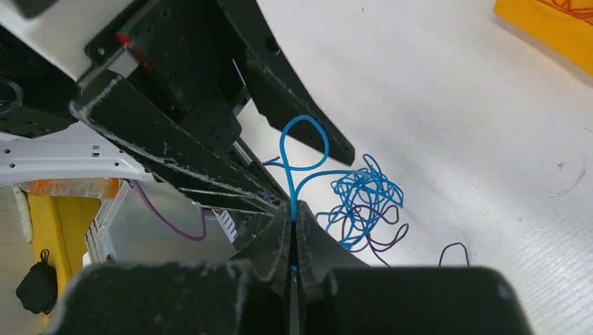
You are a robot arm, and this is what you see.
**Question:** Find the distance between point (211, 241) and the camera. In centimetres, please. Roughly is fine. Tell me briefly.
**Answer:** Roughly 55 centimetres from the viewpoint.

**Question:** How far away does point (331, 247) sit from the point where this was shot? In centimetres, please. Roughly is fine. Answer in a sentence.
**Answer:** The depth is 9 centimetres.

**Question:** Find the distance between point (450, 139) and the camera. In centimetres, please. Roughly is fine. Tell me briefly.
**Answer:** About 33 centimetres.

